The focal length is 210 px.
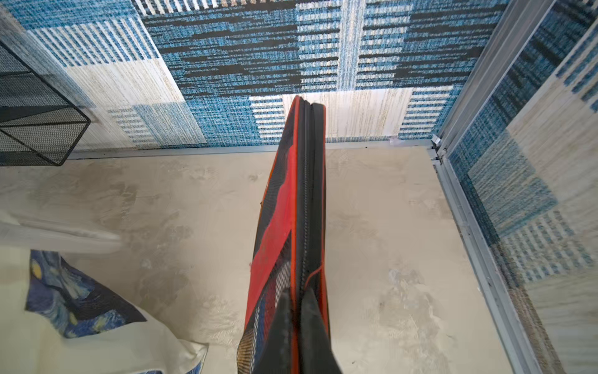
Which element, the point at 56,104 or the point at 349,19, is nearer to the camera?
the point at 349,19

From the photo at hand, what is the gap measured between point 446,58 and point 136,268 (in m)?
0.639

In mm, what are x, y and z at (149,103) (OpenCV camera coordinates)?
(-324, -169, 467)

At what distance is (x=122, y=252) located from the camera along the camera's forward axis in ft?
1.289

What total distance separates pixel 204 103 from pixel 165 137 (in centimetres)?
16.5

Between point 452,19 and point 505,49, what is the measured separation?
92mm

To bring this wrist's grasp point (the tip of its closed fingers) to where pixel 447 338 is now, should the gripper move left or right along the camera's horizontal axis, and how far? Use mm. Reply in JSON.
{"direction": "right", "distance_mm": 203}

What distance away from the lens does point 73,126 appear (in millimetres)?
477

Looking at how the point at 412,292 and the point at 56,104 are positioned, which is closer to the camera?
the point at 412,292

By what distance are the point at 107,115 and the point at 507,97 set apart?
800 millimetres

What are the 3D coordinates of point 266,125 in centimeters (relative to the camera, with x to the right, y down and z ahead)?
(-6.9, -13.2, 49.5)

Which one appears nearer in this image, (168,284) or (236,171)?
(168,284)

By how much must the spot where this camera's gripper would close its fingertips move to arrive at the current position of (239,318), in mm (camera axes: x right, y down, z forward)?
(-85, 135, 220)

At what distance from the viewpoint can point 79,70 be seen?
0.417 meters

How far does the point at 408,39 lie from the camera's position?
341 millimetres

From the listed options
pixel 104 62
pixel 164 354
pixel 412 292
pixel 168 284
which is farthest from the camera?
pixel 104 62

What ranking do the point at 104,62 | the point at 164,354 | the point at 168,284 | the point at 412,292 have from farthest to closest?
the point at 104,62 > the point at 168,284 > the point at 412,292 > the point at 164,354

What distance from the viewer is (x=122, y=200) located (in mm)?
463

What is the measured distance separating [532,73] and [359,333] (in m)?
0.414

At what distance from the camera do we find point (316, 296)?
3.52 inches

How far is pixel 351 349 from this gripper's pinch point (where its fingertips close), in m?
0.256

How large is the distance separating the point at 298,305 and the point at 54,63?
630mm

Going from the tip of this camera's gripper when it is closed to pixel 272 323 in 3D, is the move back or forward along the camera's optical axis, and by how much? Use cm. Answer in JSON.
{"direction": "back", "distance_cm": 1.8}

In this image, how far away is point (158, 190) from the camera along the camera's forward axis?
1.533 feet

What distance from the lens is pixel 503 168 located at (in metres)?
0.343

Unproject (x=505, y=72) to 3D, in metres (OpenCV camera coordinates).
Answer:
(0.335, -0.167, 0.333)

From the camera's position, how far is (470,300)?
300 millimetres
